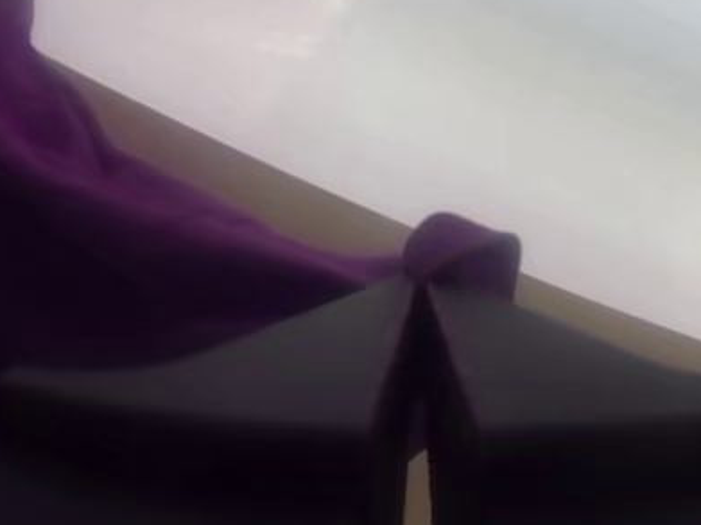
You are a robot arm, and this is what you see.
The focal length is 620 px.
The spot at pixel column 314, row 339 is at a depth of 2.7 in.
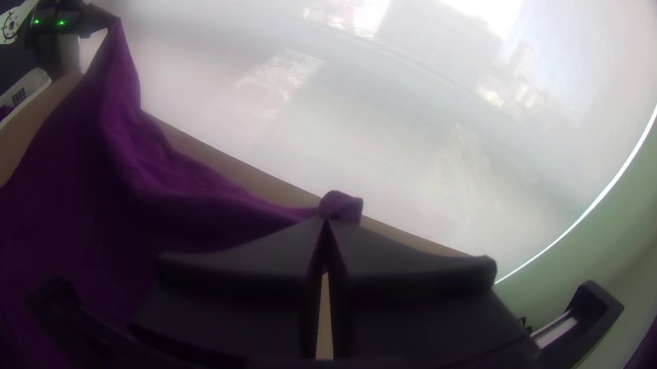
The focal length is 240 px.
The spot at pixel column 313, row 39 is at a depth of 13.2 in.
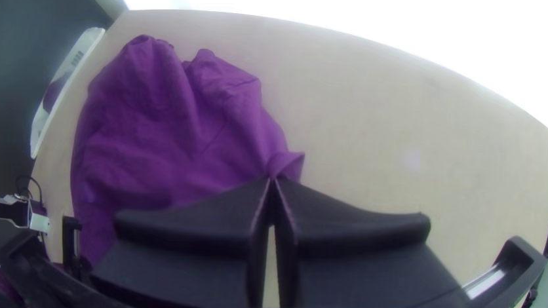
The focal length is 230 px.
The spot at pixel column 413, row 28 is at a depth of 12.2 in.
